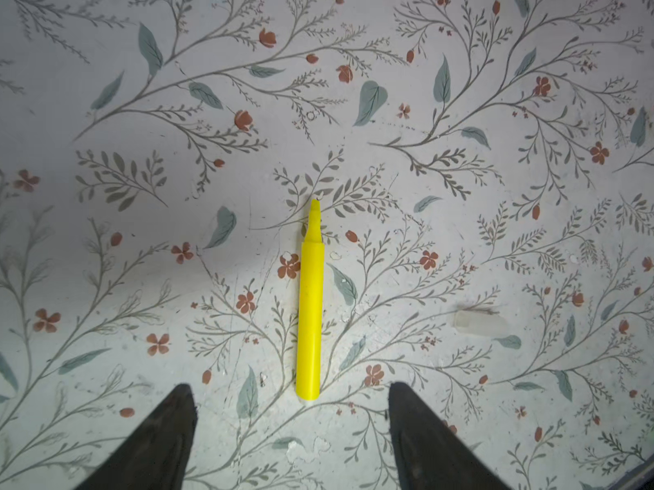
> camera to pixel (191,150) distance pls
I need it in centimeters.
16.3 cm
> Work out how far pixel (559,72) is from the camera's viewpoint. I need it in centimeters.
24.8 cm
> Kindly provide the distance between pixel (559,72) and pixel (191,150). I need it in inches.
11.6 in
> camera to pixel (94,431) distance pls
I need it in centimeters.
14.9 cm
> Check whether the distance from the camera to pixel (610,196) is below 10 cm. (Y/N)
N
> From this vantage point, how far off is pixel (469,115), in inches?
8.8 in
